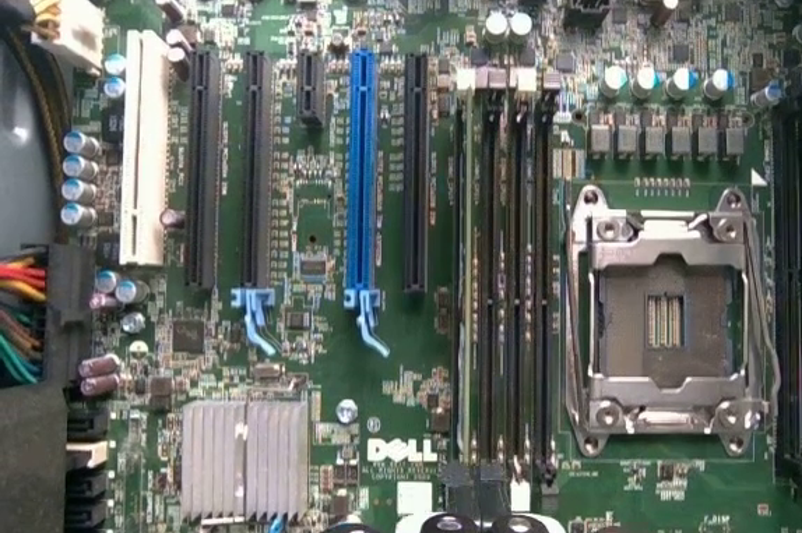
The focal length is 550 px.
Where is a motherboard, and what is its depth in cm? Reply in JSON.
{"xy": [433, 226], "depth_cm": 21.4}
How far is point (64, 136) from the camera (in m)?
0.21
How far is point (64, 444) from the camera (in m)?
0.18
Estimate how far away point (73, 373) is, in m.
0.20
